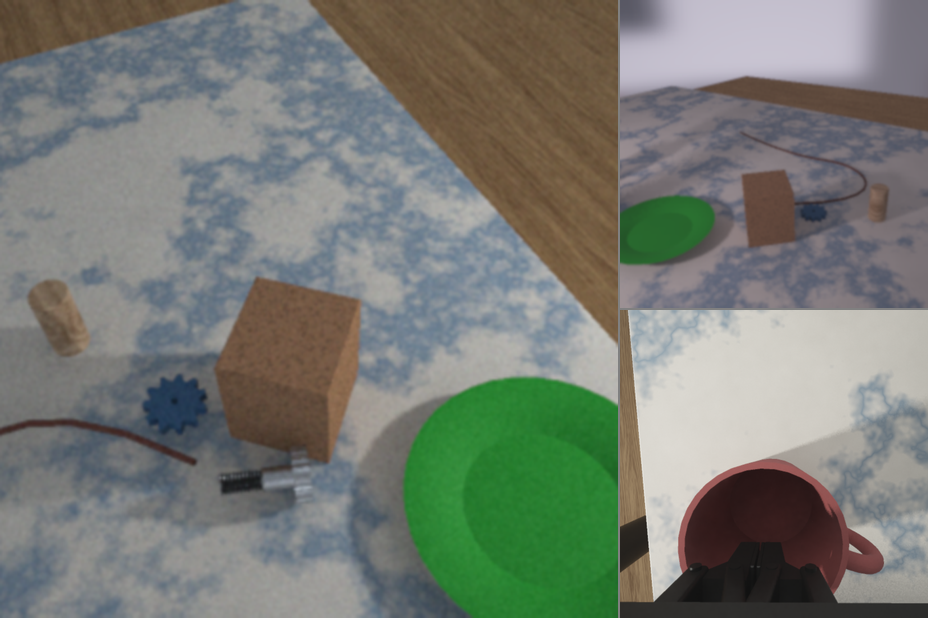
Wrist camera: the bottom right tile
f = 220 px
<question>I'd like the distance from the camera to point (774, 326).</question>
<answer>Estimated at 19.7 cm.</answer>
<question>ok so point (641, 586) and point (917, 411), which one is further away from the camera in this shot</question>
<answer>Point (641, 586) is further away.</answer>
<question>What is the distance between the camera and the mug at (773, 519)?</question>
<answer>About 19.9 cm.</answer>
<question>What distance is point (649, 544) from the camera at?</question>
<answer>The camera is 20.7 cm from point (649, 544).</answer>
<question>Estimate the distance between the camera and point (768, 480).</question>
<answer>It's 19.8 cm away.</answer>
<question>Looking at this photo, what's the depth of point (759, 458)?</question>
<answer>About 20.2 cm.</answer>
<question>please estimate depth for point (693, 425)</question>
<answer>I'd say 20.2 cm.</answer>
